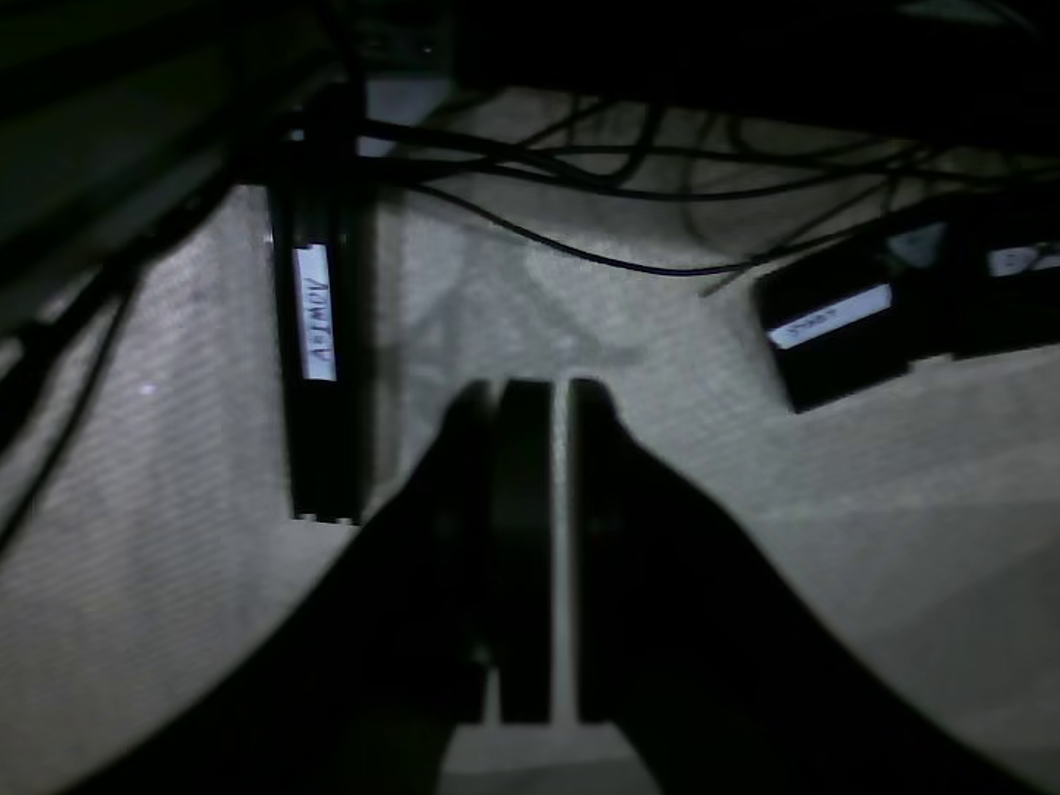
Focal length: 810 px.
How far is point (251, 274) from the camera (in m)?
0.557
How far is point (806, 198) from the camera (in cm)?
53.4
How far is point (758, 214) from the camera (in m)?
0.537
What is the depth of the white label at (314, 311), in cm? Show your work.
Physical size ≈ 8.9 cm
Endpoints: (309, 245), (321, 380)
Size in the image = sqrt((321 - 309)^2 + (380 - 245)^2) = 136 px
Distance = focal length * physical size / size in the image = 810 * 8.9 / 136 = 53.0 cm
